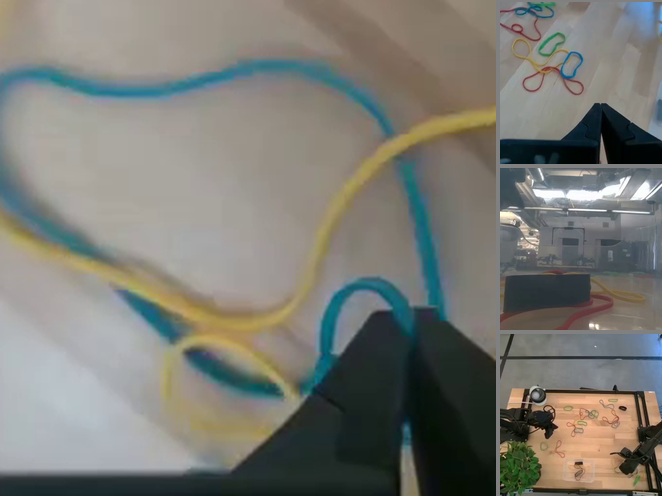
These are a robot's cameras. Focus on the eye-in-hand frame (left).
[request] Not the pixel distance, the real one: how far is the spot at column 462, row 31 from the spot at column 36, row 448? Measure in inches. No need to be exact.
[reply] 6 inches
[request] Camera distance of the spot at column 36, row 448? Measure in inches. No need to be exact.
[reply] 7 inches
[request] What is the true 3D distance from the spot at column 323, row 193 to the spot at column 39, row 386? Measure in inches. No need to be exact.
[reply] 4 inches
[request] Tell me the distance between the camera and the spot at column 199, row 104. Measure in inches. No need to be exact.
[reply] 5 inches
